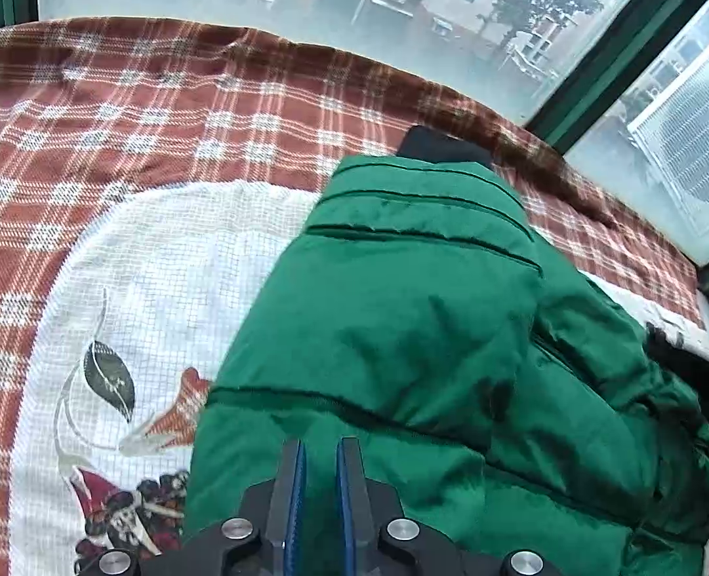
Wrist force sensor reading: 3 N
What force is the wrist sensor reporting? 3 N
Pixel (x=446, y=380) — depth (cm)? Roughly 17.1 cm.
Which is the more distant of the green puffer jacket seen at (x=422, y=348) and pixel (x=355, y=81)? Pixel (x=355, y=81).
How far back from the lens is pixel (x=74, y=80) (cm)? Roughly 25.8 cm.
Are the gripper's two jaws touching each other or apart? The two jaws are apart, with a gap between them.
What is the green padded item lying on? It is lying on a white cloth and a checked cloth.
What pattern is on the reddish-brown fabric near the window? A plaid pattern with white lines
